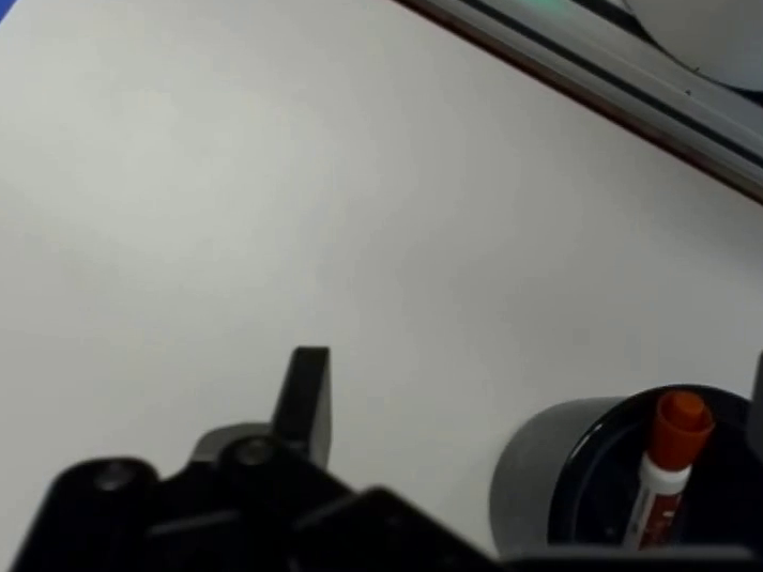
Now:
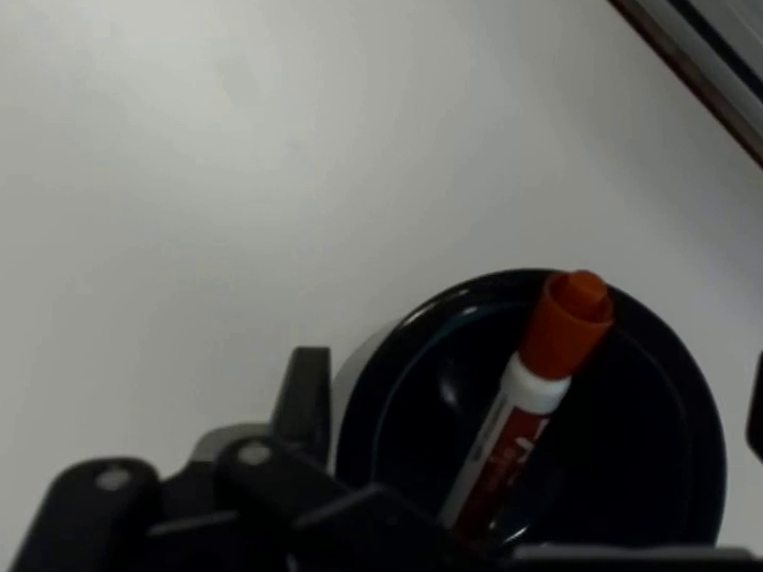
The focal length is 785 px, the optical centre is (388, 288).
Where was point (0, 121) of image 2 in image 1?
[179, 380]
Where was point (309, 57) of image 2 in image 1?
[385, 243]
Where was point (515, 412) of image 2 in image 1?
[657, 497]
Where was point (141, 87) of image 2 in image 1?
[271, 314]
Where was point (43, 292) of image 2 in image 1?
hidden
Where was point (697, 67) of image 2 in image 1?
[680, 140]
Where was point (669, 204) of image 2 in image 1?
[694, 257]
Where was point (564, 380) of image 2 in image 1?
[687, 468]
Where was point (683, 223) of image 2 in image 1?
[709, 268]
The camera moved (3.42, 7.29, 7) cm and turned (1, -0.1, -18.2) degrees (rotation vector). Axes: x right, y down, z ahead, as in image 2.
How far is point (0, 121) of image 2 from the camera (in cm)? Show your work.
In image 1: (179, 380)
Lens distortion: small
Without the rotation = (179, 380) rotated by (-1, 0.1, 18.2) degrees = (160, 324)
Parallax in y = 324 - 121 = 203 px
Pixels from centre = 324 - 288 = 36 px
Depth = (focal length * move down - pixels from centre * move ahead) / parallax = (785 * 7.29 - 36 * 7) / 203 = (5722.65 - 252) / 203 = 5470.65 / 203 = 26.9 cm
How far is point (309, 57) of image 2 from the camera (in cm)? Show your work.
In image 1: (385, 243)
Lens distortion: small
Without the rotation = (385, 243) rotated by (-1, 0.1, 18.2) degrees = (398, 258)
Parallax in y = 258 - 57 = 201 px
Pixels from centre = 258 - 288 = -30 px
Depth = (focal length * move down - pixels from centre * move ahead) / parallax = (785 * 7.29 - (-30) * 7) / 201 = (5722.65 - (-210)) / 201 = 5932.65 / 201 = 29.5 cm
